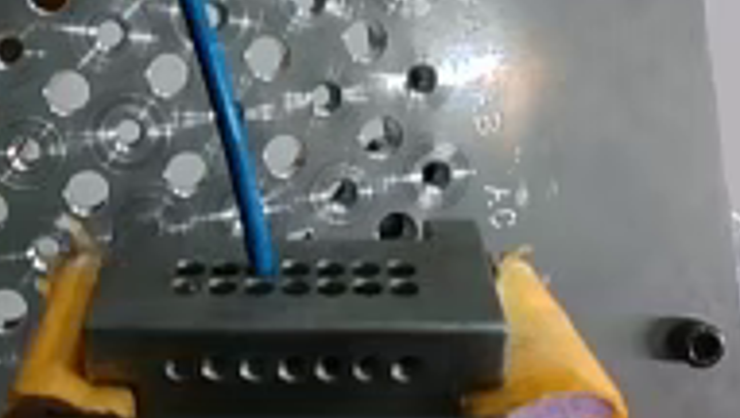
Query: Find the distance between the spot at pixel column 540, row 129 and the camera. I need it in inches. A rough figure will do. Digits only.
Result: 10
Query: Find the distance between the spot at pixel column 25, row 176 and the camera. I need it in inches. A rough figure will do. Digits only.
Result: 9
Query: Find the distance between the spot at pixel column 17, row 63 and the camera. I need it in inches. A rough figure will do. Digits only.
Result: 9
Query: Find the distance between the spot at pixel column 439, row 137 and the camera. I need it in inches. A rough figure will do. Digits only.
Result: 9
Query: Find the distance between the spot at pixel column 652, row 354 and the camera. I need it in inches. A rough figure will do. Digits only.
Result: 10
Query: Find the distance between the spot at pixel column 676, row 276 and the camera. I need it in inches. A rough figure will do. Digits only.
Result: 10
